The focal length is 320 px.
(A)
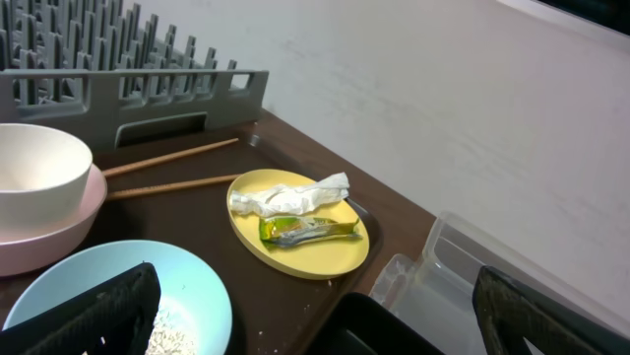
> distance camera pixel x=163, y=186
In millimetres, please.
roughly 359 millimetres
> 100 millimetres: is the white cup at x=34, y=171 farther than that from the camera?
yes
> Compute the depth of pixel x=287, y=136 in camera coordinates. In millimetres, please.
roughly 629 millimetres
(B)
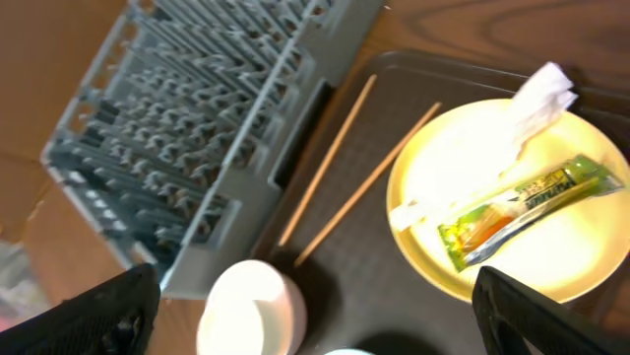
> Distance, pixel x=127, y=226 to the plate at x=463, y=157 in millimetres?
roughly 460 millimetres
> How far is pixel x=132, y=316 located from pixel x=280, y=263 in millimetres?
roughly 311 millimetres
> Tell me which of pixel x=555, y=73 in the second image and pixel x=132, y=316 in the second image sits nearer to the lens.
pixel x=132, y=316 in the second image
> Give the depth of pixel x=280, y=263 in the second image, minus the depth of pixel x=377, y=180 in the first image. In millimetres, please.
-242 millimetres
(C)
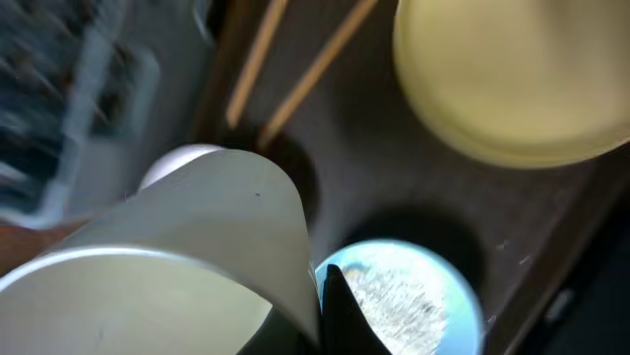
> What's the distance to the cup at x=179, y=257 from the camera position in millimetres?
roughly 65 millimetres
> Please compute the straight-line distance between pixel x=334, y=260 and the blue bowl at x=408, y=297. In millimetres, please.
roughly 65 millimetres
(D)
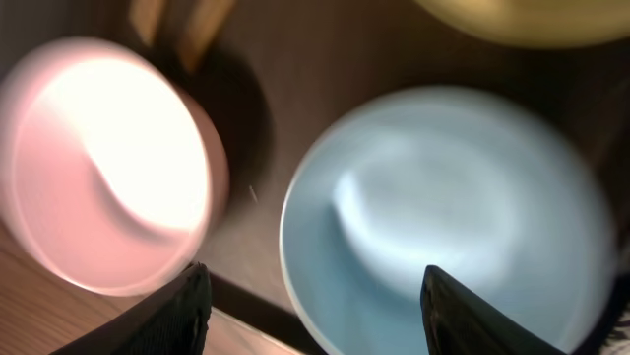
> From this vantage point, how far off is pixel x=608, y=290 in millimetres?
roughly 163 millimetres
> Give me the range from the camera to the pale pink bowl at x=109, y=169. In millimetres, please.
roughly 210 millimetres
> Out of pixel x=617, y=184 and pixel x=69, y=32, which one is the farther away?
pixel x=69, y=32
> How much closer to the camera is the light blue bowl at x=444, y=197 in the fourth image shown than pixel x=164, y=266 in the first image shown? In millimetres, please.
71 millimetres
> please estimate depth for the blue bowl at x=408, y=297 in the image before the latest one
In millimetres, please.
roughly 251 millimetres
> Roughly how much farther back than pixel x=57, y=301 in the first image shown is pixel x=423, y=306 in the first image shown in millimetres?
roughly 148 millimetres
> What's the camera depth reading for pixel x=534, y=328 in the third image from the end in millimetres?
roughly 68 millimetres
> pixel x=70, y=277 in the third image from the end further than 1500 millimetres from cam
no
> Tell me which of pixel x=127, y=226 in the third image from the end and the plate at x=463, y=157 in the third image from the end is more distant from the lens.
pixel x=127, y=226 in the third image from the end
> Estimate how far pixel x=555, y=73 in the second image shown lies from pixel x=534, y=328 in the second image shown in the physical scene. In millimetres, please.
roughly 267 millimetres
